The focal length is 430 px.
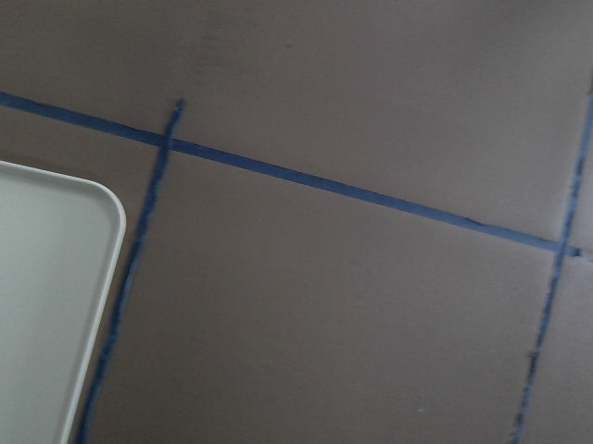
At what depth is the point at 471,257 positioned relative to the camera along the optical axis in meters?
0.395

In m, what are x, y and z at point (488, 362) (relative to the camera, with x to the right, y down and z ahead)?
(0.177, 0.128, 0.398)

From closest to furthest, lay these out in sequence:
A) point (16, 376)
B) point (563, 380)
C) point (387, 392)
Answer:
point (16, 376)
point (387, 392)
point (563, 380)

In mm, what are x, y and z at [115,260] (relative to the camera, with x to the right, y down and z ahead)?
(-147, 29, 348)

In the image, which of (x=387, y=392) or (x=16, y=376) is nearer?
(x=16, y=376)

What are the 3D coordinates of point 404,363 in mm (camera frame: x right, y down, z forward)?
(96, 125, 386)

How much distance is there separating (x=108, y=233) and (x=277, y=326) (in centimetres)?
15.8

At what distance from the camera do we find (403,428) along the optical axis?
38.6 centimetres

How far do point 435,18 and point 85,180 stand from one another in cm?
33.3

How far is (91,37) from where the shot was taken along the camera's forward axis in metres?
0.348

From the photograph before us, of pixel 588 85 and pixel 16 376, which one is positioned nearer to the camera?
pixel 16 376

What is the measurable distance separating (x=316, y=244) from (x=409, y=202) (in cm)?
9.2

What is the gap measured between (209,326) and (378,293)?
149 millimetres

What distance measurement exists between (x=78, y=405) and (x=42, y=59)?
27.9 centimetres

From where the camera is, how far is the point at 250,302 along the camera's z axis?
14.41 inches

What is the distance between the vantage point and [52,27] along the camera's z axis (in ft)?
1.128

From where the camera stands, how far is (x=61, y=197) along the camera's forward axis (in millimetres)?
342

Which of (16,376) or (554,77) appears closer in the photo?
(16,376)

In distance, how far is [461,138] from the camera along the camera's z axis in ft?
1.293

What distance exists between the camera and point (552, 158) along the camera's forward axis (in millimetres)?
408

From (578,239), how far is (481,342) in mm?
139

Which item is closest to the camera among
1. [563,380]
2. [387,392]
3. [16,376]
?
[16,376]

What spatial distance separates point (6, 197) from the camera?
33.7 centimetres
